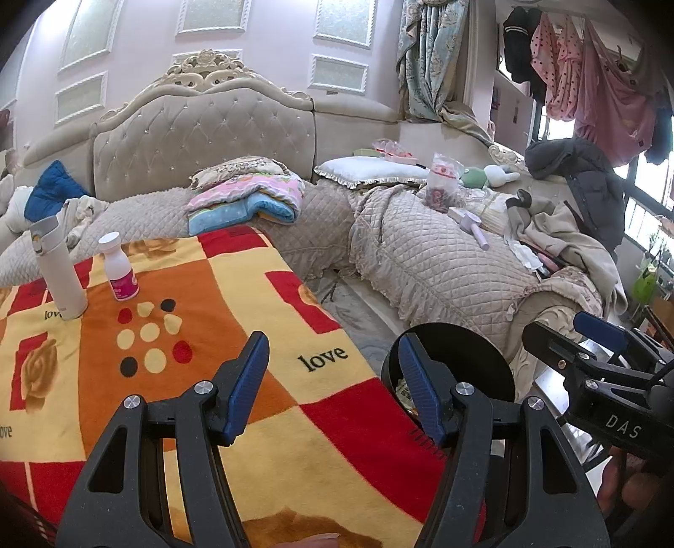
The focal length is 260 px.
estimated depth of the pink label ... 318mm.
